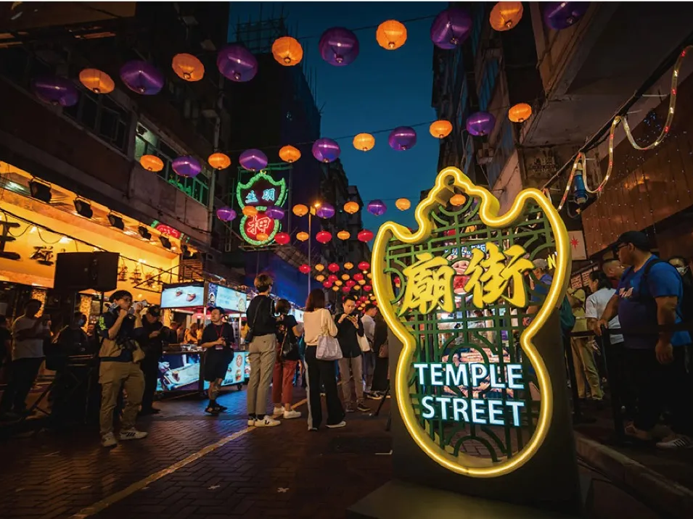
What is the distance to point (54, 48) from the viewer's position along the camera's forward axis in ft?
33.6

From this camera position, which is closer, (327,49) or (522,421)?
(522,421)

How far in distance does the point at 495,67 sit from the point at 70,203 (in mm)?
15169

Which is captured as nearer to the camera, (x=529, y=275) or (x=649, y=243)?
(x=529, y=275)

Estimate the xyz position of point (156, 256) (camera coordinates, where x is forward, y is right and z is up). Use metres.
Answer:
(15.16, -7.43, 0.13)

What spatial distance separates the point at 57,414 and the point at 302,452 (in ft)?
14.5

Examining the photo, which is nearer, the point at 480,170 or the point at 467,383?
the point at 467,383

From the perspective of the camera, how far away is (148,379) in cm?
730

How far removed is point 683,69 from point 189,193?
16.0 metres

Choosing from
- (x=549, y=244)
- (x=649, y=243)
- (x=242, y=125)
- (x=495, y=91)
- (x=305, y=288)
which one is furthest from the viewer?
(x=305, y=288)

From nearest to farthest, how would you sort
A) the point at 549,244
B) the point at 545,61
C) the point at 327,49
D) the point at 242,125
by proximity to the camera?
the point at 549,244 → the point at 327,49 → the point at 545,61 → the point at 242,125

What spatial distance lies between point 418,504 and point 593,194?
1088 cm

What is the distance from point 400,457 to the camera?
10.1 feet

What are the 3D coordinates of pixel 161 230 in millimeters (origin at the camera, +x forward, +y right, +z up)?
(13579, -6482, 1002)

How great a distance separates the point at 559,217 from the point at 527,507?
6.57 feet

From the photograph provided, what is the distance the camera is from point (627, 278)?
4.08 m

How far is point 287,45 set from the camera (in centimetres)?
690

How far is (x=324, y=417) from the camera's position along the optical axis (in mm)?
6523

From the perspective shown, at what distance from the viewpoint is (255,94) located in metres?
24.8

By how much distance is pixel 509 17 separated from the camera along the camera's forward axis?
22.2 feet

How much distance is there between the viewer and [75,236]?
38.5 ft

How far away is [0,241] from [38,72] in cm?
452

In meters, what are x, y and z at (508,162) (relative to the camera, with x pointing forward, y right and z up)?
(14.27, 5.95, 3.56)
